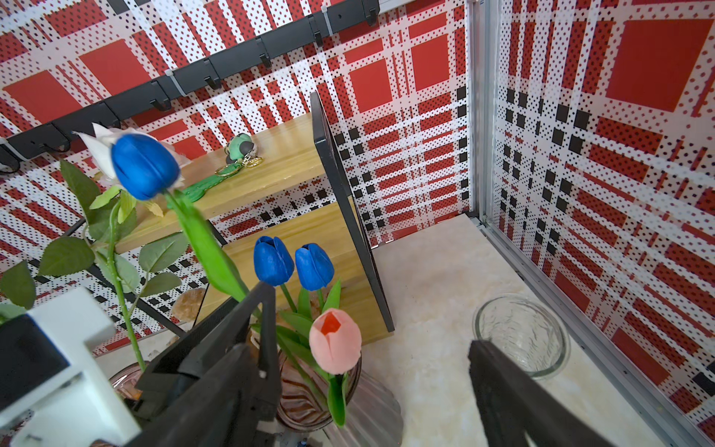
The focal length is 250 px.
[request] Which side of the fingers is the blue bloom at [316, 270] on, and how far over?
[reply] 0.042 m to the left or so.
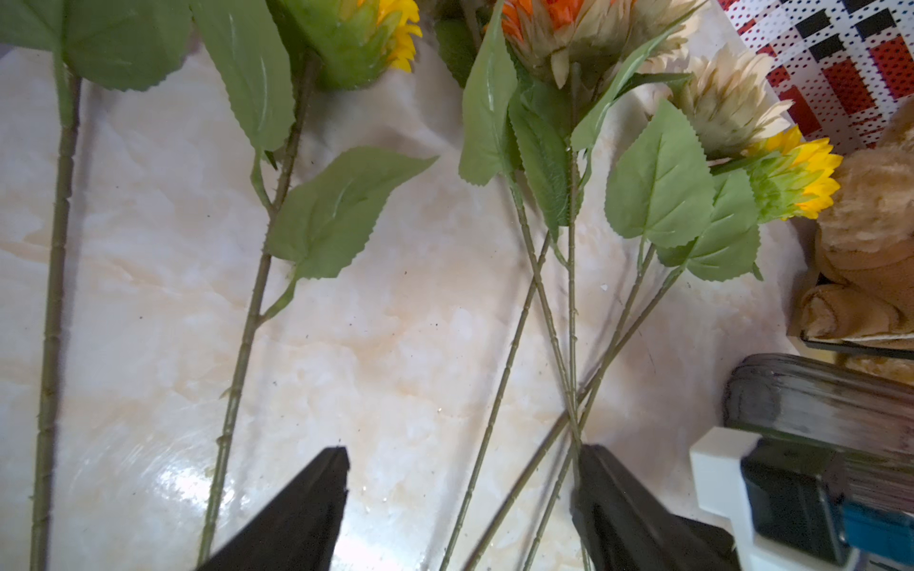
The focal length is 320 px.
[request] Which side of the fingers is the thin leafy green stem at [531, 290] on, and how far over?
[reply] 0.049 m to the right or so.
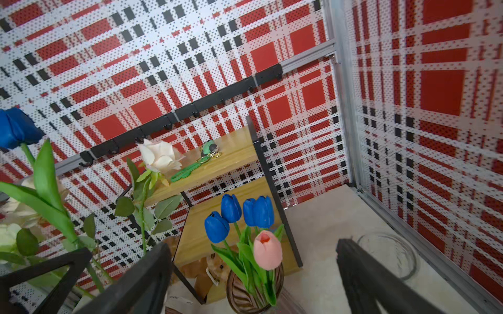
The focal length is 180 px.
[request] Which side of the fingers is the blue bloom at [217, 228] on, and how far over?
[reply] 0.056 m to the left or so.
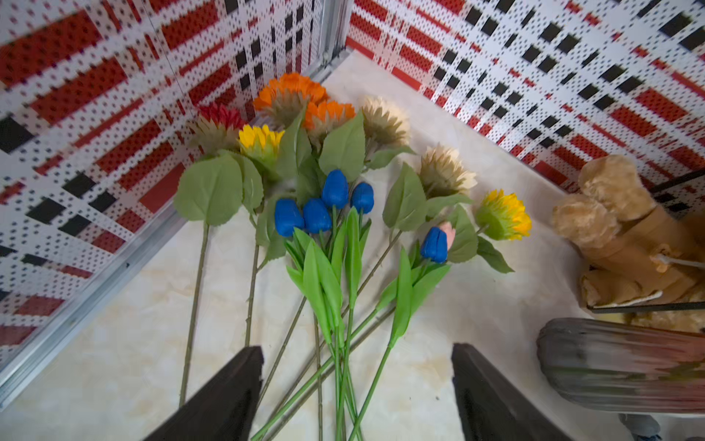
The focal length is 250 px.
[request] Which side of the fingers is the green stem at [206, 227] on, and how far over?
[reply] 0.178 m to the left or so.
